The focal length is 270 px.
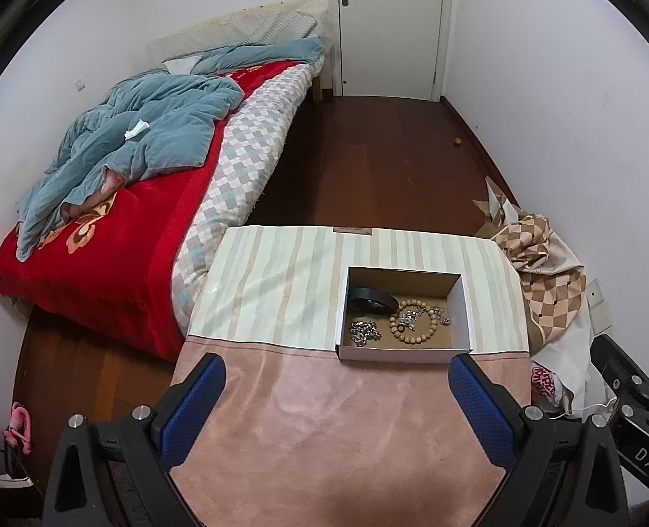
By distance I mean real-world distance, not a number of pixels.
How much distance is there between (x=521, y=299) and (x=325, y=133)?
1.52m

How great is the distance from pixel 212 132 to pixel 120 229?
0.37 meters

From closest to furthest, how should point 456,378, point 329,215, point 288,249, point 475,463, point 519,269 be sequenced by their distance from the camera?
point 456,378, point 475,463, point 288,249, point 519,269, point 329,215

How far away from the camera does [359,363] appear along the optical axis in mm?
368

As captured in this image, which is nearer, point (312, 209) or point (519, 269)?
point (519, 269)

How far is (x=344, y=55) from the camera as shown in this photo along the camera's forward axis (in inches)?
66.18

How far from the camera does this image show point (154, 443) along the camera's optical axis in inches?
2.19

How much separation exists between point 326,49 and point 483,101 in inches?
44.27

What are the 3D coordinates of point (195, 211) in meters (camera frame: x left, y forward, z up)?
(0.275, 0.525, 0.112)

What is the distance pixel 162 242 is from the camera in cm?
45.6

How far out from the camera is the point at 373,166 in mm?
1355

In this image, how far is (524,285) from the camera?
0.71 meters

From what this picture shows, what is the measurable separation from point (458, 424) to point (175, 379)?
0.44 metres

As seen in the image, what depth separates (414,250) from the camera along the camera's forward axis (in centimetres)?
47.7

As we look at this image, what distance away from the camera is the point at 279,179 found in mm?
1333

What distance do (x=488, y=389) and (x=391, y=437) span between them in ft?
0.97

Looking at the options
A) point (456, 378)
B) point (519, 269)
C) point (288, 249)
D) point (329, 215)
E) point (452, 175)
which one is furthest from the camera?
point (452, 175)

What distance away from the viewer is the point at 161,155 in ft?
1.93

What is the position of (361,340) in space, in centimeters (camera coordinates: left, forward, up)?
(-5.4, 38.5, -11.3)

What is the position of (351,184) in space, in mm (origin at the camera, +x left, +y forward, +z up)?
(-127, 1277, 383)

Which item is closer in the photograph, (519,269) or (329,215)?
(519,269)

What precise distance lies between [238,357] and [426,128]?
1.84m
